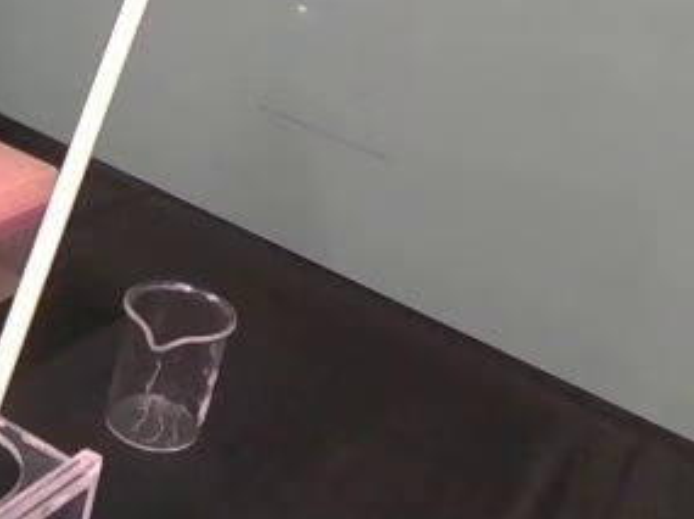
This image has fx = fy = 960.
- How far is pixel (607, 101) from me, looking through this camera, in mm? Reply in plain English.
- Pixel (607, 101) has a depth from the camera of 707 millimetres.
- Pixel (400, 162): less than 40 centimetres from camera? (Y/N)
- N.
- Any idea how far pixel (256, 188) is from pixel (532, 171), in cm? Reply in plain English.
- Pixel (256, 188) and pixel (532, 171) sit about 24.1 centimetres from each other.
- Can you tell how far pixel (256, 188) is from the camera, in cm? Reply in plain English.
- Measured from the camera, pixel (256, 188) is 83.8 centimetres away.
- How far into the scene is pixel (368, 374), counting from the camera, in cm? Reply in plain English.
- Measured from the camera, pixel (368, 374) is 43.5 centimetres away.
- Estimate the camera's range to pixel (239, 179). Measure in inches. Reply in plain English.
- From the viewpoint of this photo, pixel (239, 179) is 33.1 inches away.
